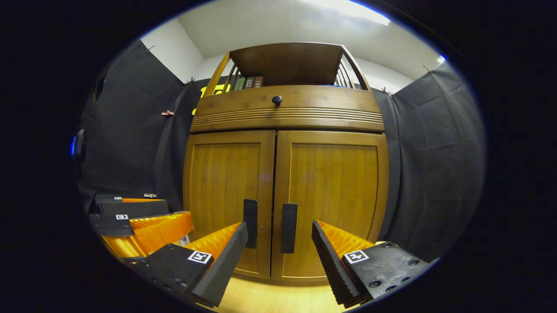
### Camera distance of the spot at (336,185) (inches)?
10.9 inches

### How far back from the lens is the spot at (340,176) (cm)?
27.7 centimeters

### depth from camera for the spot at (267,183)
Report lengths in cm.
29.9 centimeters

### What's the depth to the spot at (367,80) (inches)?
38.6 inches

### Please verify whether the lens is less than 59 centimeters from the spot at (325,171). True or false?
true

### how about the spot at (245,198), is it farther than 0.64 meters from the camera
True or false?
false

